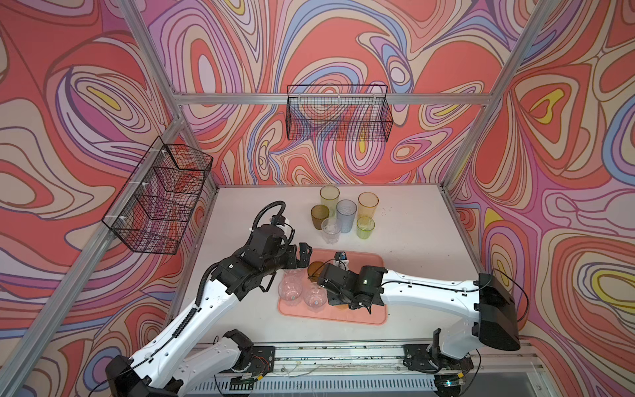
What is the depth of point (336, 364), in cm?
74.6
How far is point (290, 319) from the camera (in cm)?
83.1
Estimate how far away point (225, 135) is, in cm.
104.7
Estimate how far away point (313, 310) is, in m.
0.838
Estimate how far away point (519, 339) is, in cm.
42.7
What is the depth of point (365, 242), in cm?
102.6
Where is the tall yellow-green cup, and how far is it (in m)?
(329, 195), 1.013 m
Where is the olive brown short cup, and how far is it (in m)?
(319, 213), 1.032 m
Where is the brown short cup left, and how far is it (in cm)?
(315, 269), 87.1 cm
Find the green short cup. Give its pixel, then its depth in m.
(365, 225), 1.036 m
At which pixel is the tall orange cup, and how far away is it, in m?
(367, 201), 0.994 m
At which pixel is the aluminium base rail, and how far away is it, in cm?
(503, 356), 77.3 cm
